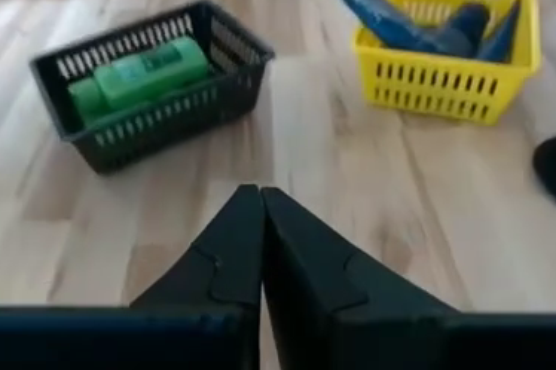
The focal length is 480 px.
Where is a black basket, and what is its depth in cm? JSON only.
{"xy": [121, 138], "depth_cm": 31.9}
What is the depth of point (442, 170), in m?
0.31
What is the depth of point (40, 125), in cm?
39.2
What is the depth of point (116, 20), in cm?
51.2
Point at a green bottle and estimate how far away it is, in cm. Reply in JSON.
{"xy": [147, 75], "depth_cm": 34.6}
